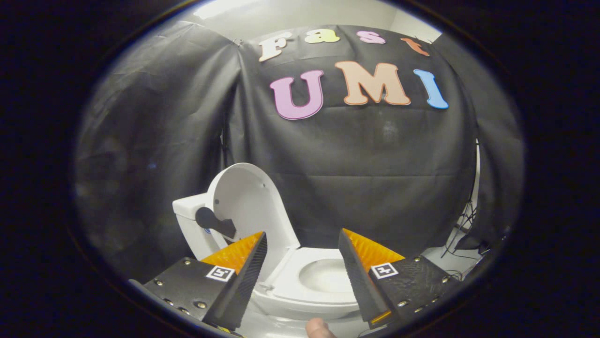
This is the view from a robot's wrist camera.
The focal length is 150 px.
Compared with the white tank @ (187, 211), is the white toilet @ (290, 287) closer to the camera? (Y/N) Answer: N
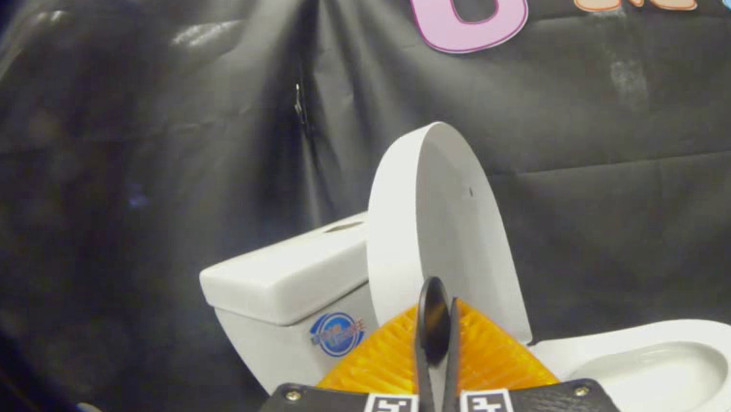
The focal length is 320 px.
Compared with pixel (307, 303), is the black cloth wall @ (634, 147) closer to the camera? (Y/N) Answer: N
